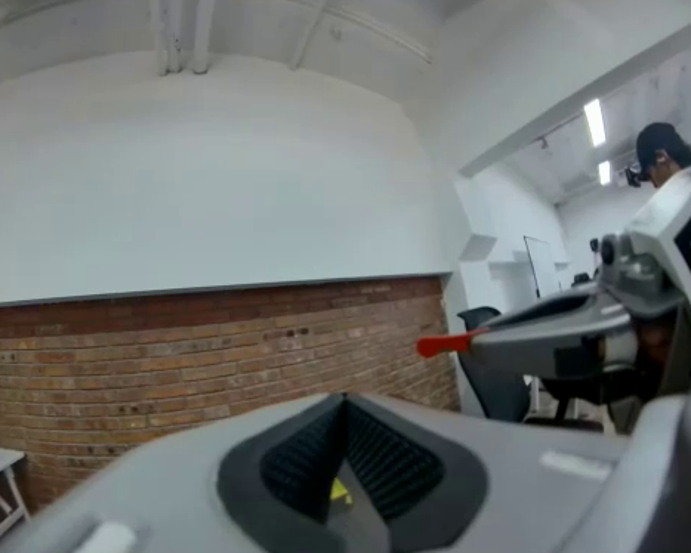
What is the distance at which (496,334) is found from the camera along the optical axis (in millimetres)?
141

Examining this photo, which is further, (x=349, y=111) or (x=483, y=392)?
(x=349, y=111)

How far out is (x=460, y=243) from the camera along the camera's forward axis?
1368 mm

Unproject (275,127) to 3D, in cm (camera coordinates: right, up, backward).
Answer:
(-36.0, 79.8, -103.1)

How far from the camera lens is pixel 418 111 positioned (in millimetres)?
1595

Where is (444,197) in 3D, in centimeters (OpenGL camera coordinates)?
(68.9, 55.0, -144.6)

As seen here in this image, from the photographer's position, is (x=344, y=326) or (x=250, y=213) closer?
(x=250, y=213)

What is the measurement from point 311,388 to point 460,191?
1.487 m

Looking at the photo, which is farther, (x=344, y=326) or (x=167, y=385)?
(x=344, y=326)

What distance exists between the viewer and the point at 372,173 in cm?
127.2

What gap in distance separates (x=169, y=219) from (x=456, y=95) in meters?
1.945

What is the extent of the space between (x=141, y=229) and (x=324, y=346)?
93.1 centimetres

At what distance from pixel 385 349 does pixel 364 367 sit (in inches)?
6.39

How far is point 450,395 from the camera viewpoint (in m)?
1.346

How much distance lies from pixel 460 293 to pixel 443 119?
4.265 ft

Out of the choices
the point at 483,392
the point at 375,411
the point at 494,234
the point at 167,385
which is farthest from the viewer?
the point at 494,234

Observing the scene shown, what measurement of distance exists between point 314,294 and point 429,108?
1.716 meters

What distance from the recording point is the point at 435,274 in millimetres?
1381

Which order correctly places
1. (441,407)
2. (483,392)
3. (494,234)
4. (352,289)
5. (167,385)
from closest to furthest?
(167,385) < (483,392) < (352,289) < (441,407) < (494,234)

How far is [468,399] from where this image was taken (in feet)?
4.409

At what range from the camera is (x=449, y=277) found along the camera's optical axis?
1.468 m

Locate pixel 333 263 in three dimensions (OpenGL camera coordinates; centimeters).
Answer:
(-5.3, 5.8, -100.3)

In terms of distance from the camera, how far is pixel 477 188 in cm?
150.1
